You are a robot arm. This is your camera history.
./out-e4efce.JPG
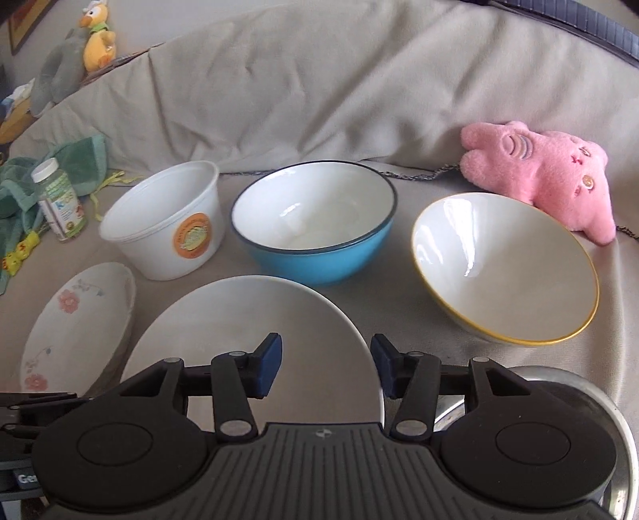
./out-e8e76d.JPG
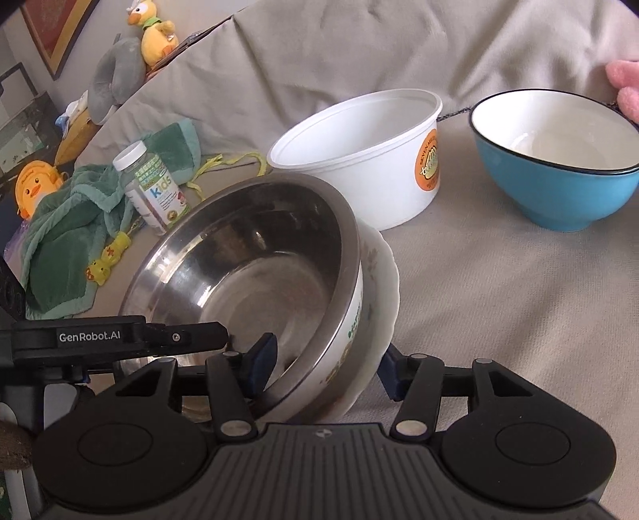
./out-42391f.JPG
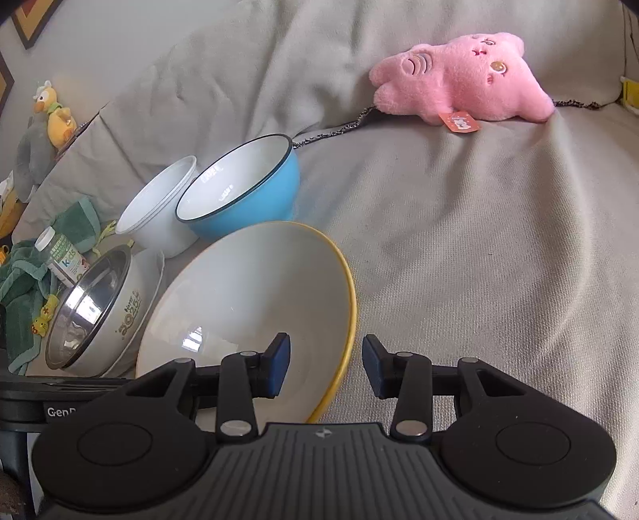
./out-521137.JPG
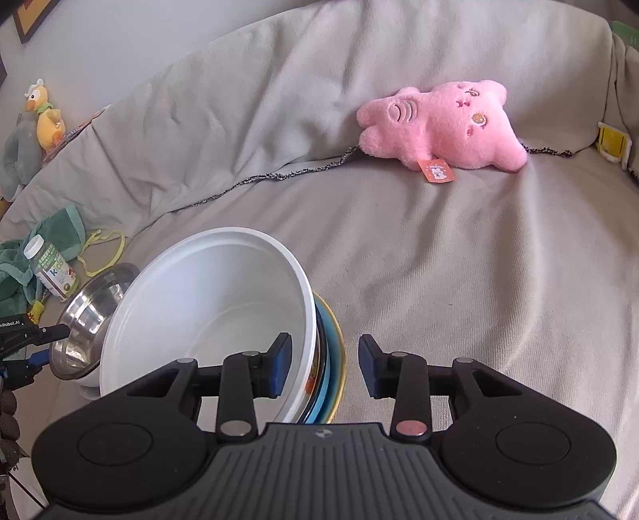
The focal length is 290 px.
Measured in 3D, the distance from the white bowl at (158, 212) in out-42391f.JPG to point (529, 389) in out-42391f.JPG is three hundred fifty-six millimetres.
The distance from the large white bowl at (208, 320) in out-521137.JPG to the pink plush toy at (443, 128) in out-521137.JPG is three hundred fifty-seven millimetres.
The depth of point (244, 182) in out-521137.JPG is five hundred two millimetres.
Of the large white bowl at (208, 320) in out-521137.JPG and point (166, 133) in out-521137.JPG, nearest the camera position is the large white bowl at (208, 320) in out-521137.JPG.
